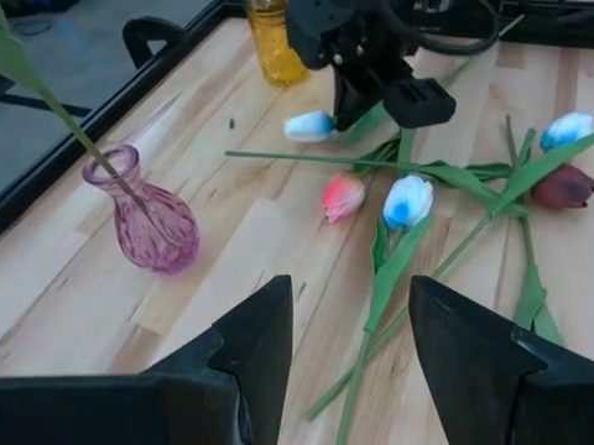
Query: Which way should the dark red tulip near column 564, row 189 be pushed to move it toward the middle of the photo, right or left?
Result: Left
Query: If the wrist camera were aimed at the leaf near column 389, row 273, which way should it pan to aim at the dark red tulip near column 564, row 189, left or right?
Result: Right
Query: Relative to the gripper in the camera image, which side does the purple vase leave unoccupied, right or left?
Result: Right
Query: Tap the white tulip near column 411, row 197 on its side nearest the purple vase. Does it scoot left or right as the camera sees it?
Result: Right
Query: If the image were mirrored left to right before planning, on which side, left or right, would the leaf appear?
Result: Left
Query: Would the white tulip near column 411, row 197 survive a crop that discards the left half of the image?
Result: Yes
